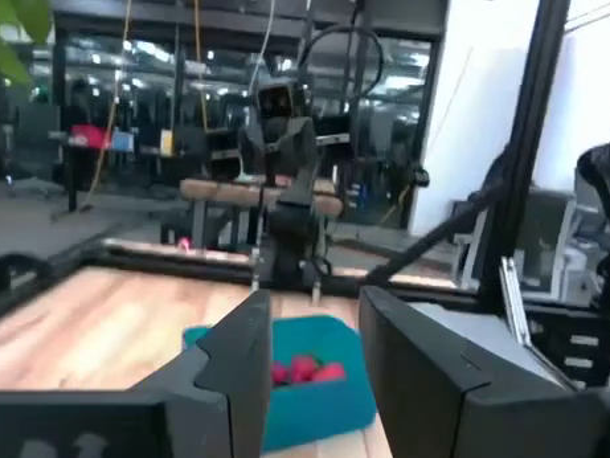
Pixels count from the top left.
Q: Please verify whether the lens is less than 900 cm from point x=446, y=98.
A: Yes
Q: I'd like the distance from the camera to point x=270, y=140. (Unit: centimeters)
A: 51.5 cm
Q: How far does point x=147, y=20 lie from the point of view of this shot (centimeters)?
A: 415.9 cm
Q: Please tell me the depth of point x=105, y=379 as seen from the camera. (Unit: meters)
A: 0.431 m
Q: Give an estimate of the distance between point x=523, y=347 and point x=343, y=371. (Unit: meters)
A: 0.355 m
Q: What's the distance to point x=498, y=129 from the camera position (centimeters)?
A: 395.1 cm
